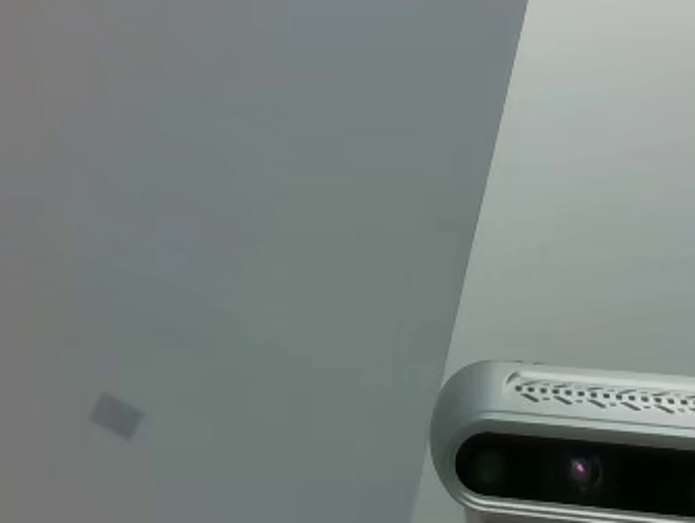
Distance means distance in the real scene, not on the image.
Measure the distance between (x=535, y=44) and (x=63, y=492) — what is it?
5.606 feet

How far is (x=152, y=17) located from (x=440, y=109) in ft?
0.644

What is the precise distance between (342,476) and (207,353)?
11.7 cm

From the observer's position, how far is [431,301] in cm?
83.0

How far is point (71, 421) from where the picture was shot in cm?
78.4

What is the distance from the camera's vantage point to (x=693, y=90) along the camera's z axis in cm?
233.2

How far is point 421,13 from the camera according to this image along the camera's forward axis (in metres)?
0.851

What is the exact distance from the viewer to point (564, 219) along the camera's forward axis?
89.80 inches

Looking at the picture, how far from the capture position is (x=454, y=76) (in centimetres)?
85.0

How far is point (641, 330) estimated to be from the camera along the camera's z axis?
2268 millimetres

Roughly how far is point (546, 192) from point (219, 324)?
154.9cm

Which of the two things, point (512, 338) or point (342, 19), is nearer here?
point (342, 19)

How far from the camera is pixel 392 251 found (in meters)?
0.830

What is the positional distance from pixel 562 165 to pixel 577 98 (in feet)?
0.405

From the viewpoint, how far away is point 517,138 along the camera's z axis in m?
2.294

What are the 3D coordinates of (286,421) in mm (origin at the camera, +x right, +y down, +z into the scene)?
(-39, 103, 805)

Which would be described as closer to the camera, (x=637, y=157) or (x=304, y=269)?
(x=304, y=269)

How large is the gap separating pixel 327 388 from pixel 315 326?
0.135ft

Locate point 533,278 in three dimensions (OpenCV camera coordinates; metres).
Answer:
(0.327, 0.030, 2.260)

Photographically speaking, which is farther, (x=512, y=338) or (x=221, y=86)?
(x=512, y=338)

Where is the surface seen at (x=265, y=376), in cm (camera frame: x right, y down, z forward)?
(-5.2, 7.3, 80.7)
